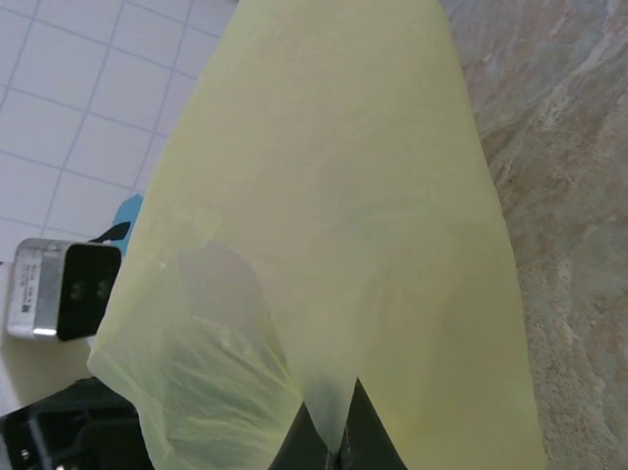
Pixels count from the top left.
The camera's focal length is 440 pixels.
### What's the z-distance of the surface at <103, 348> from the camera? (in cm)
14.0 cm.

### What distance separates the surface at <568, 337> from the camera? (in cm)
18.0 cm.

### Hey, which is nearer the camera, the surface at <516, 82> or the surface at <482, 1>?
The surface at <516, 82>.

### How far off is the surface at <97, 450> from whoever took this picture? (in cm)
15.0 cm.

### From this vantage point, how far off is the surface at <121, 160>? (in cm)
59.2 cm.

